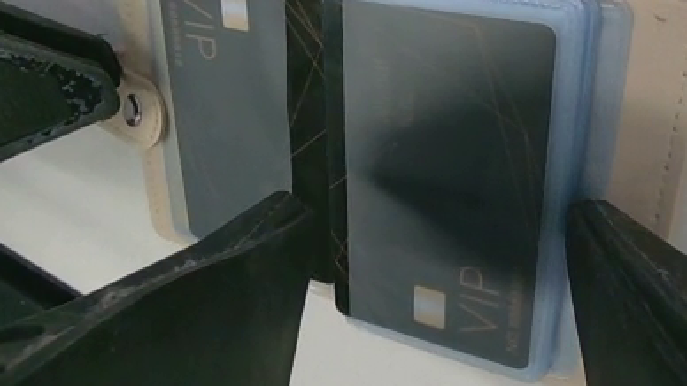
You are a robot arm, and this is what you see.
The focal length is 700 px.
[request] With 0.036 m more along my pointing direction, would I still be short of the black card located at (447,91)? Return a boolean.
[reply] False
